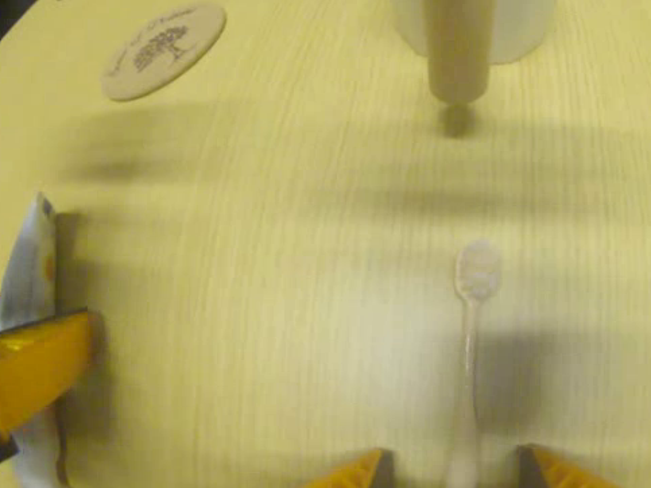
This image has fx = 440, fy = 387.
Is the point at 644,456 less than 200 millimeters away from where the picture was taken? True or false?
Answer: True
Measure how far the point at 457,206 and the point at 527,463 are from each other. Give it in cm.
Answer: Approximately 10.4 centimeters
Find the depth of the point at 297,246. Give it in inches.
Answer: Approximately 6.4 inches
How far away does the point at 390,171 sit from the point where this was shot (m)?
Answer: Approximately 0.161 meters
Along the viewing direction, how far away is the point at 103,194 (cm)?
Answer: Approximately 20.8 centimeters
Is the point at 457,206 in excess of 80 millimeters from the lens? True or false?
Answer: True
